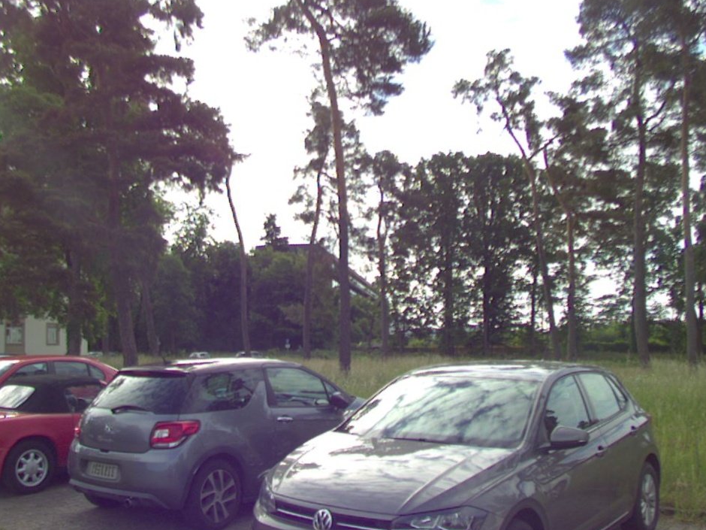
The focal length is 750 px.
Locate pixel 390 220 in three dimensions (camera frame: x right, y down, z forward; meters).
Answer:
(2.67, -3.18, 57.96)

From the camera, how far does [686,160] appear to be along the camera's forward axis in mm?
36564

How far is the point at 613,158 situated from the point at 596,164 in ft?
6.53

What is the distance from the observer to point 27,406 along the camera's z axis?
311 inches

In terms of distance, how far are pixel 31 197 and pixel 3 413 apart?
12.5 metres

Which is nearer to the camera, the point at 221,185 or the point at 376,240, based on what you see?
the point at 221,185

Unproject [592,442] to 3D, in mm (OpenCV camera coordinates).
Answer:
(1461, 1072, 4781)

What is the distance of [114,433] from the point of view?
20.7 ft

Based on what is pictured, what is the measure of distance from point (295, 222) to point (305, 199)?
2.12 metres

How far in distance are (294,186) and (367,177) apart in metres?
7.66

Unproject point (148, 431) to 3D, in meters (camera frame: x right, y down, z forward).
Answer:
(-1.73, 1.36, 6.08)

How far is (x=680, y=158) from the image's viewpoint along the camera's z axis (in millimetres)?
36682

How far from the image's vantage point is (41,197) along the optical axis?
1911 cm

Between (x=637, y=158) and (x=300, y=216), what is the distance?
97.5ft

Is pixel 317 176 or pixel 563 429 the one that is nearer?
pixel 563 429

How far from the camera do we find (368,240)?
62657mm

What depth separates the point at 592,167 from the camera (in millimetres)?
43029

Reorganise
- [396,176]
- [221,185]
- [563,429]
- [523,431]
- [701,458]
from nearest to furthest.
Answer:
[563,429] → [523,431] → [701,458] → [221,185] → [396,176]

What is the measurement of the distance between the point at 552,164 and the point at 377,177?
13.4 metres

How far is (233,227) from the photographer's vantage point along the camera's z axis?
48.7m

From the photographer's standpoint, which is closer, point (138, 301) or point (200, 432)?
point (200, 432)

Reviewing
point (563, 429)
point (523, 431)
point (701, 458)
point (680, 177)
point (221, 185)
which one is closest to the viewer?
point (563, 429)

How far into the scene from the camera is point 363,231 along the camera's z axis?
6324 cm
